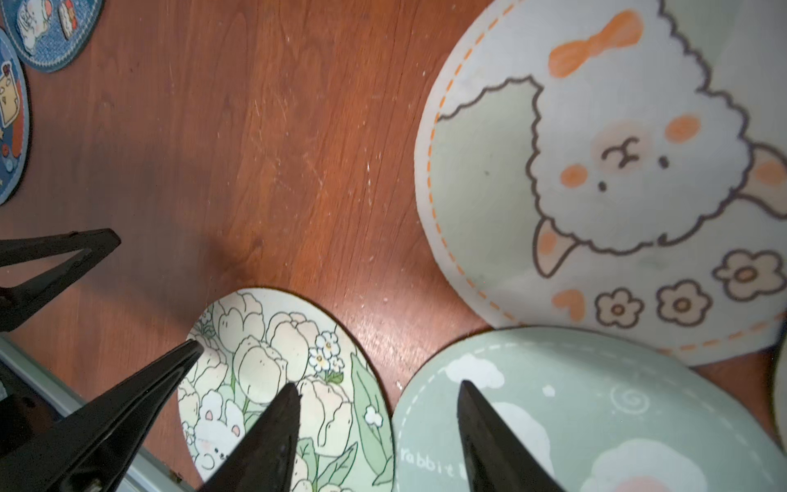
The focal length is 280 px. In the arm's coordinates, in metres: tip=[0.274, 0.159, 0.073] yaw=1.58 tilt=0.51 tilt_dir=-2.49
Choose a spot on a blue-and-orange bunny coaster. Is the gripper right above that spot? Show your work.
Blue-and-orange bunny coaster: at (64, 24)
Where the gripper would land: (420, 331)
Gap right in the image ≈ -0.307 m
Gap up in the image ≈ 0.212 m
Image right, in the arm's axes = (cos(yaw), sin(yaw)) = (cos(1.58), sin(1.58)) = (-0.009, 1.000)
Image up, in the arm's axes = (-sin(yaw), cos(yaw)) = (-1.000, -0.009)
Move = gap right × image right + gap up × image up = -0.307 × (-0.009, 1.000) + 0.212 × (-1.000, -0.009) = (-0.209, -0.309) m
New position = tip + move = (0.274, 0.159) + (-0.209, -0.309) = (0.065, -0.150) m
Distance to move = √((-0.209)² + (-0.309)²) = 0.373 m
Lined up (within 0.02 m)? 0.373 ≥ 0.02, so no
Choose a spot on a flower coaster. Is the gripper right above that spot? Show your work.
Flower coaster: at (271, 342)
Where the gripper would land: (420, 331)
Gap right in the image ≈ -0.102 m
Gap up in the image ≈ -0.020 m
Image right, in the arm's axes = (cos(yaw), sin(yaw)) = (cos(1.58), sin(1.58)) = (-0.009, 1.000)
Image up, in the arm's axes = (-sin(yaw), cos(yaw)) = (-1.000, -0.009)
Move = gap right × image right + gap up × image up = -0.102 × (-0.009, 1.000) + (-0.020) × (-1.000, -0.009) = (0.021, -0.102) m
New position = tip + move = (0.274, 0.159) + (0.021, -0.102) = (0.295, 0.057) m
Distance to move = √(0.021² + (-0.102)²) = 0.104 m
Lined up (within 0.02 m)? 0.104 ≥ 0.02, so no
